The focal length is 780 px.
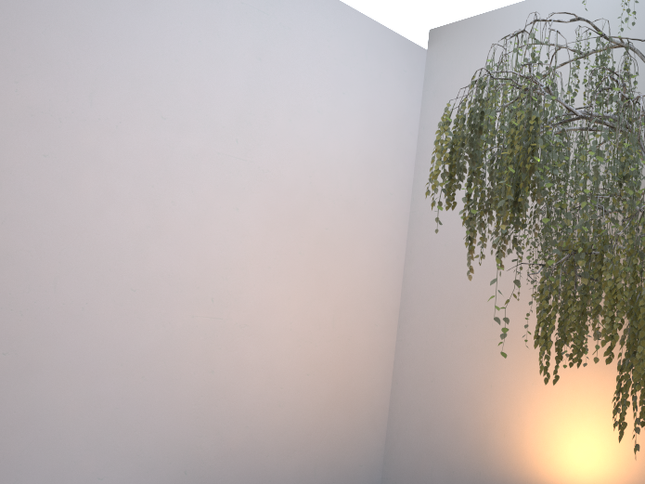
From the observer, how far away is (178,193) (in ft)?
14.6

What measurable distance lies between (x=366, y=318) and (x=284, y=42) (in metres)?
1.74

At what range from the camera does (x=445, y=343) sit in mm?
4950

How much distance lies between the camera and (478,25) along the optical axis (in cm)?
533

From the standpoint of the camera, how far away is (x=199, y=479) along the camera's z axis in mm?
4393

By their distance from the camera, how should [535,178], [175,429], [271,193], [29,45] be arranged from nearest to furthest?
[535,178]
[29,45]
[175,429]
[271,193]

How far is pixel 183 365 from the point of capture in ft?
14.4

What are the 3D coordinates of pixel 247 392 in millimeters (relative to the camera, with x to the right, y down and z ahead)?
(-371, 818, 4597)

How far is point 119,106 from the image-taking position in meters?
4.29

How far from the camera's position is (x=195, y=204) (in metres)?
4.50

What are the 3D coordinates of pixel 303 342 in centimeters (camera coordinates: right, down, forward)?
(-10, 59, 484)

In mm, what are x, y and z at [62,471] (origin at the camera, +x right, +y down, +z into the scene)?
(-1073, 1019, 4009)

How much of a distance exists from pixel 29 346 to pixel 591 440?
2.67m

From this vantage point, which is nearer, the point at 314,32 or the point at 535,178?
the point at 535,178

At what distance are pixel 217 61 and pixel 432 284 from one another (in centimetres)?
183

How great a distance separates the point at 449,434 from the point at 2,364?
230 cm

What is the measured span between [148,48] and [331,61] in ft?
3.75

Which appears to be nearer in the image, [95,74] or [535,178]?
[535,178]

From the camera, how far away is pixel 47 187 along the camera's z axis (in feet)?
13.3

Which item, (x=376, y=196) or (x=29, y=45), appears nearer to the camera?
(x=29, y=45)

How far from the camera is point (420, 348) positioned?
16.7ft

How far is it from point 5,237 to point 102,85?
84 centimetres

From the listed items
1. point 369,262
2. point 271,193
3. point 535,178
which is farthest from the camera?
point 369,262
